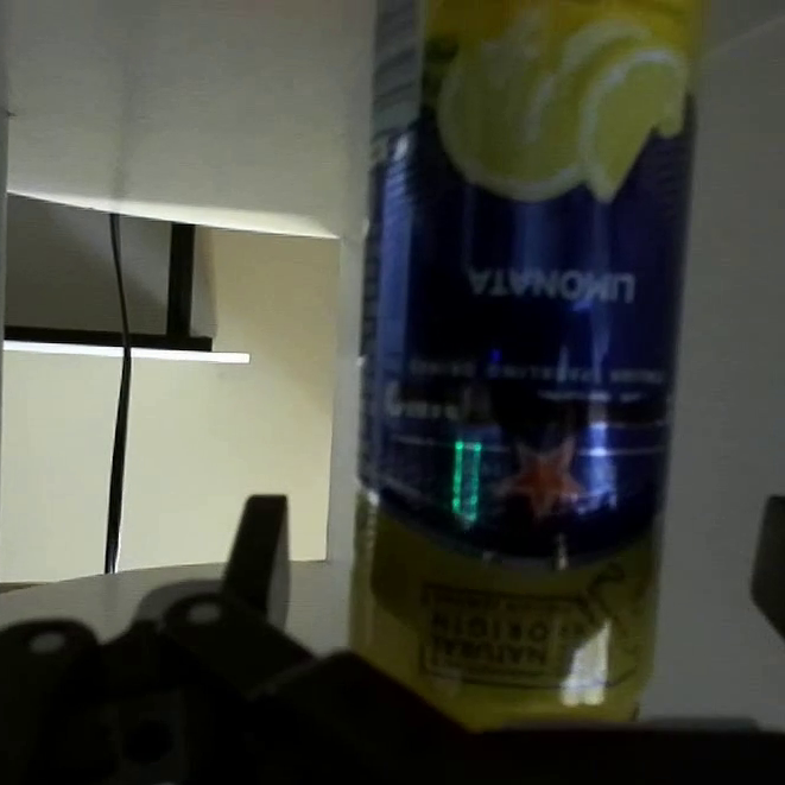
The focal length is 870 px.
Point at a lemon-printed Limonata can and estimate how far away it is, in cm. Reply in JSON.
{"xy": [523, 346], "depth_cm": 13.5}
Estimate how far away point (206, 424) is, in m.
2.33
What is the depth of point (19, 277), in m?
2.18
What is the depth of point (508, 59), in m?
0.13
